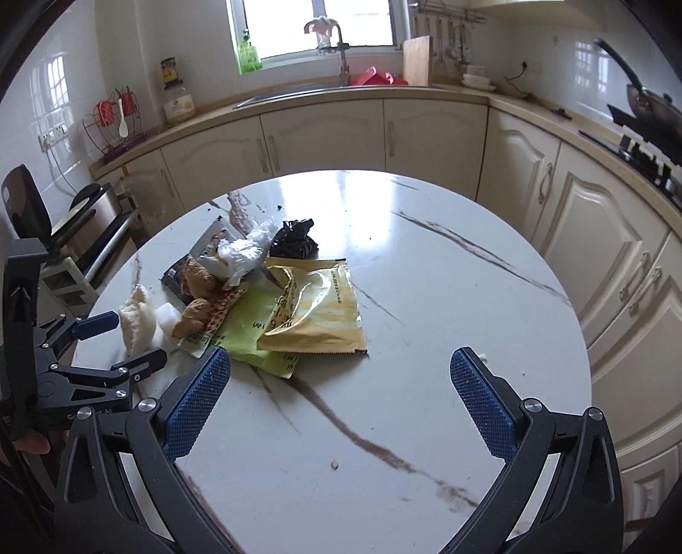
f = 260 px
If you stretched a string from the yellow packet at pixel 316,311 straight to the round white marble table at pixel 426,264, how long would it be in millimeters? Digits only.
114
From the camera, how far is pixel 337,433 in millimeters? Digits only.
143
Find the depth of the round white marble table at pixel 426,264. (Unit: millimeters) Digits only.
237
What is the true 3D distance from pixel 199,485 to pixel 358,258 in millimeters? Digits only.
235
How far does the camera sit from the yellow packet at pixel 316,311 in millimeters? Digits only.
194
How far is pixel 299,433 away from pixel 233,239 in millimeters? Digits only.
174
